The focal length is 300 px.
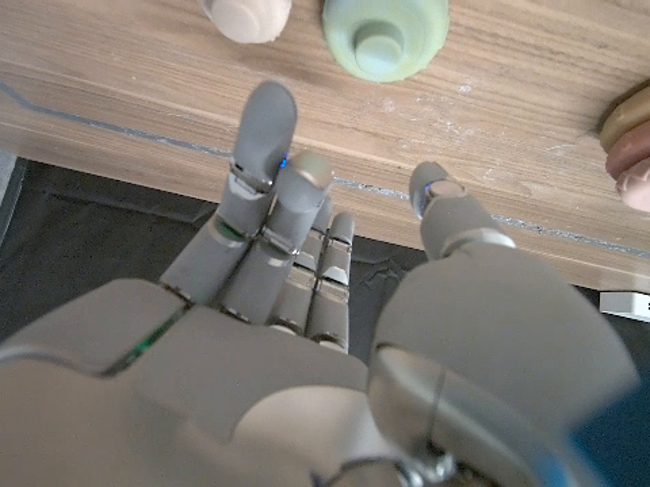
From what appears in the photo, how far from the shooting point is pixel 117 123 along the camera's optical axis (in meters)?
0.35

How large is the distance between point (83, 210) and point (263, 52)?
571 mm

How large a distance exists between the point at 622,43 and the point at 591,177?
0.511 ft

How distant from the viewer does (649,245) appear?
41.5cm

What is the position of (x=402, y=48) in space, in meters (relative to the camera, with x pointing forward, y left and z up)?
(0.158, -0.039, 0.091)

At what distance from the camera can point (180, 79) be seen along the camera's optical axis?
250 mm

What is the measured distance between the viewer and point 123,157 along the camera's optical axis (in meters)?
0.45

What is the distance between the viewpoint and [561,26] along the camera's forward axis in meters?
0.16

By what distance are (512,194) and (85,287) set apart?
0.70 m

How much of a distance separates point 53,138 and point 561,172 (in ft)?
2.10

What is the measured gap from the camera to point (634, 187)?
18.6cm

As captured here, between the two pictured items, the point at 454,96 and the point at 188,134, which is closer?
the point at 454,96

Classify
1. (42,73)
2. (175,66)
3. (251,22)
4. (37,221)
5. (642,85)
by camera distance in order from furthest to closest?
(37,221) > (42,73) > (175,66) > (642,85) > (251,22)

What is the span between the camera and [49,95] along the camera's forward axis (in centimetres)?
31.1

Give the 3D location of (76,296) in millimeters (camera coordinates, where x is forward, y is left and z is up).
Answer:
(549, 474, -94)

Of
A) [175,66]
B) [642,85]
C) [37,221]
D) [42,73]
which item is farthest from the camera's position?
[37,221]

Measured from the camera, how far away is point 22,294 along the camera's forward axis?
0.54 meters

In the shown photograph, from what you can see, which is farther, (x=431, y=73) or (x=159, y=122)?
(x=159, y=122)

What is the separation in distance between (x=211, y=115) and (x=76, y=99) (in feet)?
0.50

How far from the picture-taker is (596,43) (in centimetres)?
16.7

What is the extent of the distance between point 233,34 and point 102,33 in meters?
0.13

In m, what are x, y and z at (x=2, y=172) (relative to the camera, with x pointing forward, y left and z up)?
(0.554, 0.621, 0.126)
